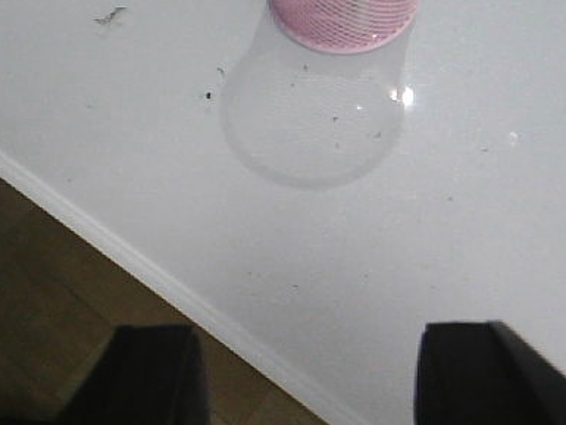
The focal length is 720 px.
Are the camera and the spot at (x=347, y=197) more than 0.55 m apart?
no
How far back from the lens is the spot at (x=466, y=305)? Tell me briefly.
0.32 m from the camera.
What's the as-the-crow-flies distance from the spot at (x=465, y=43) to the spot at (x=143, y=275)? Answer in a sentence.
I'd say 0.20 m.
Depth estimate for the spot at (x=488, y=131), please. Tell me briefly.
Somewhere near 0.36 m.
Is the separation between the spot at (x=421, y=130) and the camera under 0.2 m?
no
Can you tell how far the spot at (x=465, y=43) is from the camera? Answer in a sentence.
The depth is 0.38 m.
